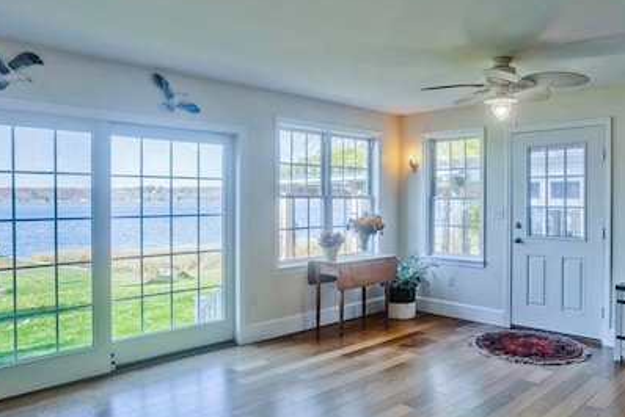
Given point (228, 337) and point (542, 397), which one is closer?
point (542, 397)

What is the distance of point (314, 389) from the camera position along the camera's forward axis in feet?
12.1

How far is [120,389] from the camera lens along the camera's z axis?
3.82 m

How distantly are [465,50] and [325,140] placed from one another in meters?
2.30

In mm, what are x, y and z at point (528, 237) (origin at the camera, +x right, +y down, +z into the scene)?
(2241, 300, 5191)

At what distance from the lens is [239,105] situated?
487 centimetres

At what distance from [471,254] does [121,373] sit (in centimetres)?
370

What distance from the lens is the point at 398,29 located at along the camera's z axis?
10.4 feet

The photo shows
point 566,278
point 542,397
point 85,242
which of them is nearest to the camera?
point 542,397

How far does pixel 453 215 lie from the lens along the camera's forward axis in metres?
5.90

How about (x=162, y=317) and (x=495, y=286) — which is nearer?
(x=162, y=317)

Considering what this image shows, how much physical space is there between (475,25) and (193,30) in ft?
5.71

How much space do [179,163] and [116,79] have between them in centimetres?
84

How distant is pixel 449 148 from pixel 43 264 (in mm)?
4204

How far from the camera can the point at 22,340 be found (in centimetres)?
380

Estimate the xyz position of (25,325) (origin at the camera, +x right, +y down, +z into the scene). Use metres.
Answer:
(-1.98, 0.82, 3.81)

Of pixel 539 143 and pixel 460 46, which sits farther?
pixel 539 143

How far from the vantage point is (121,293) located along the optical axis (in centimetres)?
427

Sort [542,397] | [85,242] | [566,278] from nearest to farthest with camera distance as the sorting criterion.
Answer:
[542,397], [85,242], [566,278]

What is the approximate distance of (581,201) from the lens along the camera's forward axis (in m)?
4.81

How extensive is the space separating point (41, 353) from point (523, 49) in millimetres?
4007

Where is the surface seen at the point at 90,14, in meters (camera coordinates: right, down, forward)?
(-1.27, -1.12, 3.13)

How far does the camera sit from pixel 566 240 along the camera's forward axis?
490 centimetres
